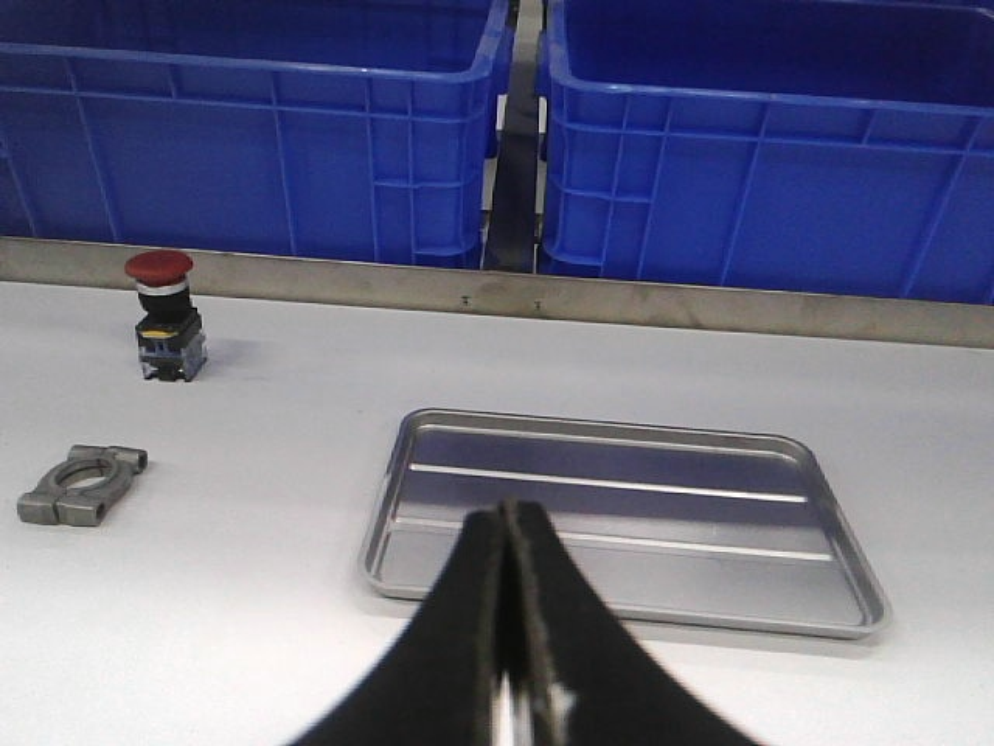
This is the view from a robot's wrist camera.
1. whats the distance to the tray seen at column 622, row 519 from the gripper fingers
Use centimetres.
27.6 cm.
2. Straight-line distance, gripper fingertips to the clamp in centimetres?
34.5 cm.
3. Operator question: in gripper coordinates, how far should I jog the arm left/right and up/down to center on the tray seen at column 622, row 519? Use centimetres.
Right: 6.2 cm; down: 14.0 cm.
